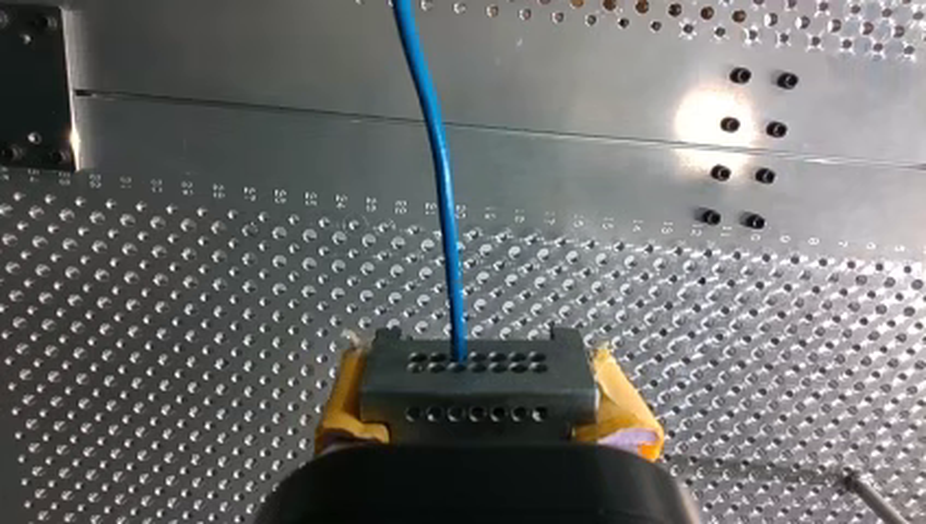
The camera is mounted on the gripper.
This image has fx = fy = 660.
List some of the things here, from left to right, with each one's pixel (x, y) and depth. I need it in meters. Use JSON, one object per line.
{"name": "black screw", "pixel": [9, 153], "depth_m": 0.423}
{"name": "black metal plate", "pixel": [36, 112], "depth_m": 0.416}
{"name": "black screw", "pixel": [42, 22], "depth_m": 0.398}
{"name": "black screw", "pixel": [787, 79], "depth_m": 0.410}

